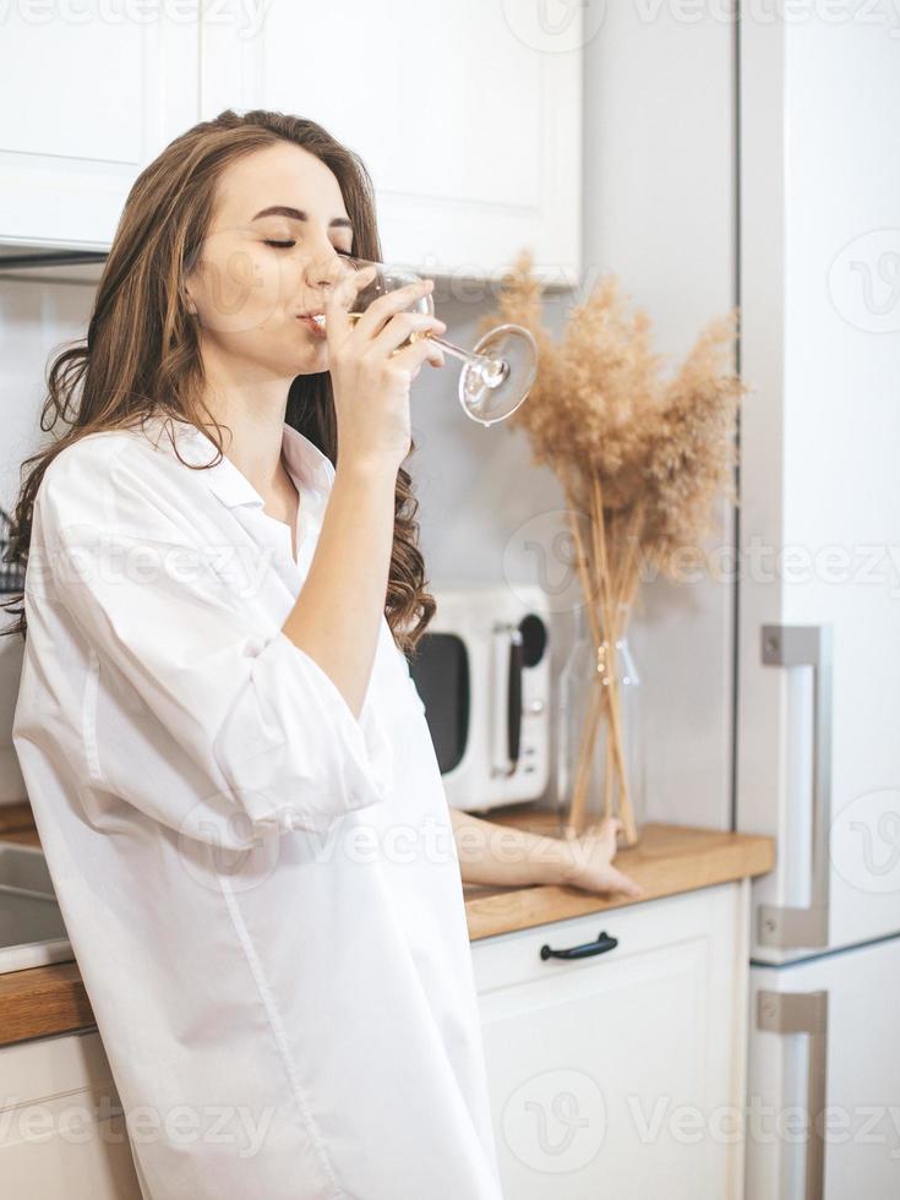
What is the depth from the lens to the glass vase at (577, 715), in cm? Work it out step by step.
Edge pixels: (579, 601), (574, 830)
Real size across the line of sight ≈ 29.3 cm
Size in the image = √((579 − 574)² + (830 − 601)²) = 229 px
Focal length ≈ 1630 px
Distance = focal length × real size / size in the image = 1630 × 29.3 / 229 = 208.6 cm
